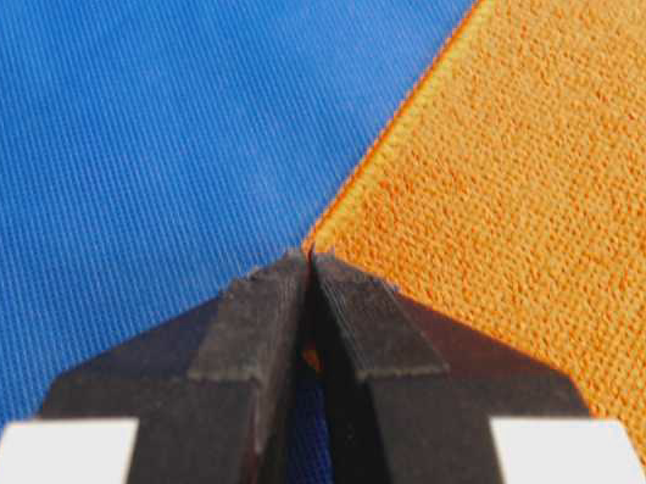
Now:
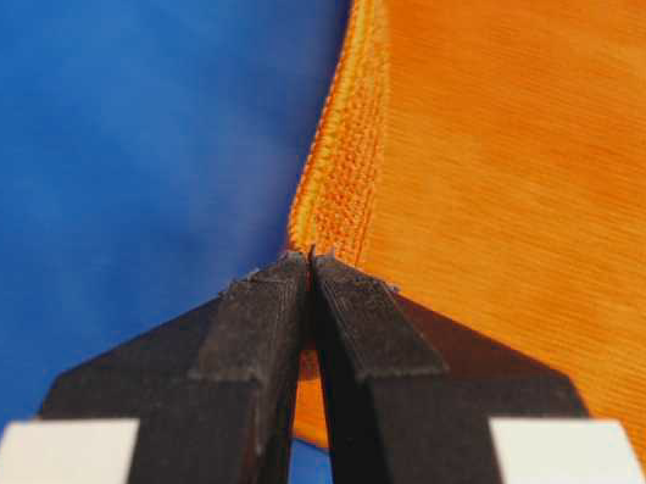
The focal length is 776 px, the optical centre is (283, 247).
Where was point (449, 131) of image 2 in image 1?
out of view
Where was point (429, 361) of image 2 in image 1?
on the gripper
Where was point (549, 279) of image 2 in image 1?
out of view
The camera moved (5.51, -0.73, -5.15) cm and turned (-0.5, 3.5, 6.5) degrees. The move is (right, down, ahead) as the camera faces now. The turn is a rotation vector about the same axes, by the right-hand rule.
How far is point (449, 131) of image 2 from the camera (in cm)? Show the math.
In image 1: out of view, so can't triangulate
Estimated depth ≈ 22.1 cm
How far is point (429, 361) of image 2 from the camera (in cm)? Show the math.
In image 1: it moves with the camera, so can't triangulate
Estimated depth ≈ 8.5 cm
